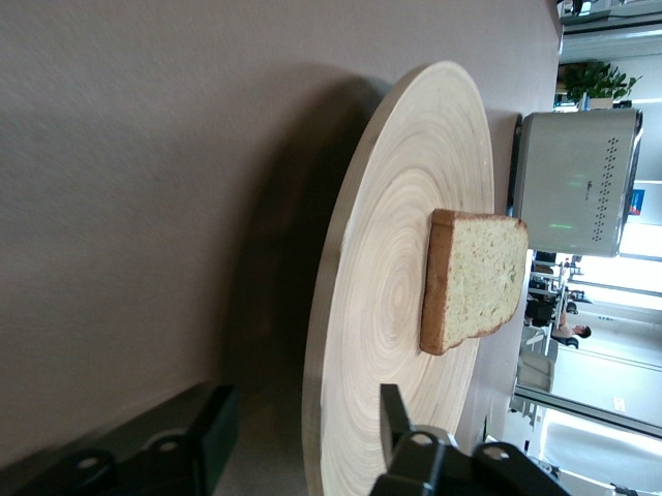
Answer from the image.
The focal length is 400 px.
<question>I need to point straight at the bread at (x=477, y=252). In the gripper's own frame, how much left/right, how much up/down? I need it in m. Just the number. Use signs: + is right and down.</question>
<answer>0.119, -0.050</answer>
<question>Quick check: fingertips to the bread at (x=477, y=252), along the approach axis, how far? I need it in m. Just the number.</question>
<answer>0.147</answer>
